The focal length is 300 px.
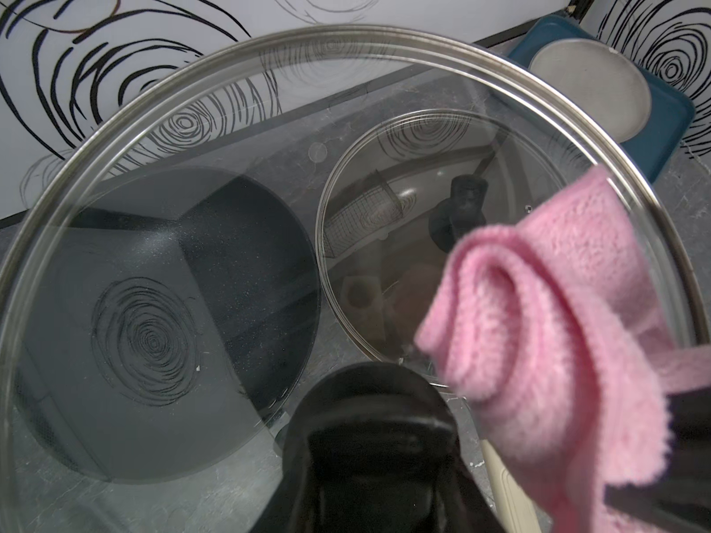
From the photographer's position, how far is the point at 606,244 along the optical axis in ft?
0.33

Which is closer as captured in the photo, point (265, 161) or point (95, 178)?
point (95, 178)

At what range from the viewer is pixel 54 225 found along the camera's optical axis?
15.4 centimetres

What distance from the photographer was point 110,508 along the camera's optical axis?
35.3cm

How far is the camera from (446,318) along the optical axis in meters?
0.07

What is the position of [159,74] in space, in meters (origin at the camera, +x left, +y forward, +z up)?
(0.254, 0.414, 0.236)

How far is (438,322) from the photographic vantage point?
67 millimetres

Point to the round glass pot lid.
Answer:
(185, 115)

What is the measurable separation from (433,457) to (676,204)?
2.031 feet

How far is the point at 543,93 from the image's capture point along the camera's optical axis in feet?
0.52

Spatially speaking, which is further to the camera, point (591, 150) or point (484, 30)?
point (484, 30)

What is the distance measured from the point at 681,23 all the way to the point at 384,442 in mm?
769

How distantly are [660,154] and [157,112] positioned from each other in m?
0.68

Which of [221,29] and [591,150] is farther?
[221,29]

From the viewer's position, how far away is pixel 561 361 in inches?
2.23

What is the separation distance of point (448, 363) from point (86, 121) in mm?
558

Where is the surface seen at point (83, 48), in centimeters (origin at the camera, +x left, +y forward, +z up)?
(30.5, 36.5, 23.1)

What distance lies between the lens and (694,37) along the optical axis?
0.44 m
